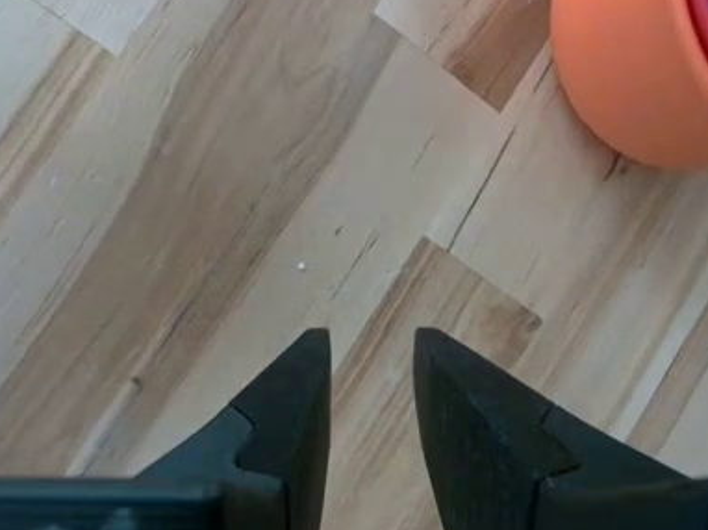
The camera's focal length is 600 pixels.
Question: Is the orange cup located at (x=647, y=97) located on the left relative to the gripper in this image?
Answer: no

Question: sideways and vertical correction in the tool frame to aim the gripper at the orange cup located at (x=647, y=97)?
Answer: right: 6.0 cm, up: 4.3 cm

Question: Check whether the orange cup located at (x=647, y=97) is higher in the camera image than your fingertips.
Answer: yes

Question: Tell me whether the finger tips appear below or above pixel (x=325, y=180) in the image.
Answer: below

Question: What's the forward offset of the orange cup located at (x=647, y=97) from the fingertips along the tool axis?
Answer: ~3.8 cm

